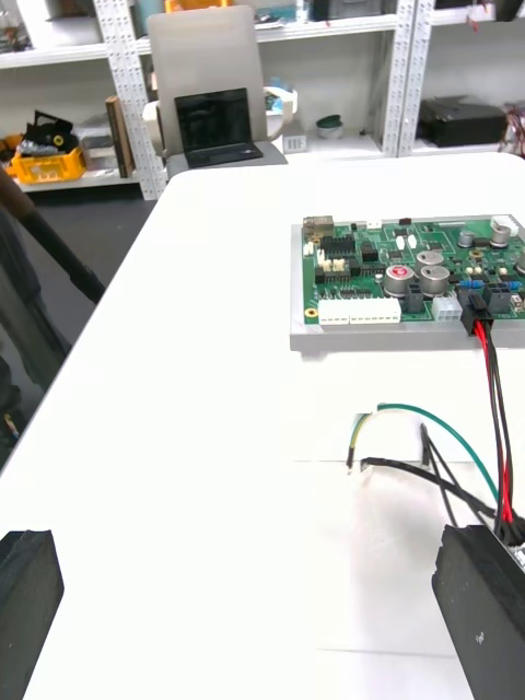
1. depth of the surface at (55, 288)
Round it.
6 ft
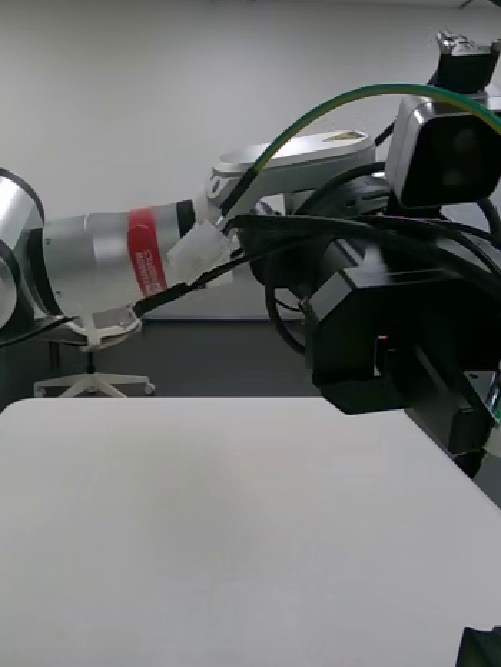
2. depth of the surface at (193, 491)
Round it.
2 ft
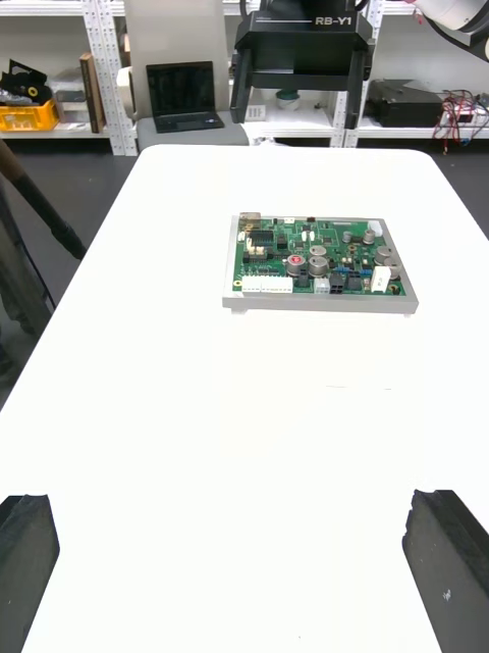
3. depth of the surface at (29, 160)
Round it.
8 ft
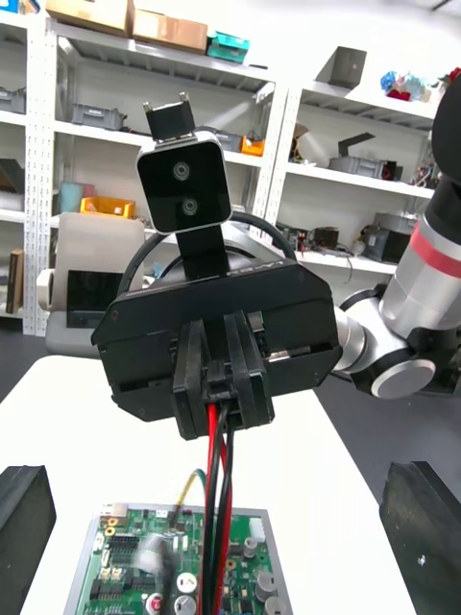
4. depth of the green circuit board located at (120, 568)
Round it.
1 ft
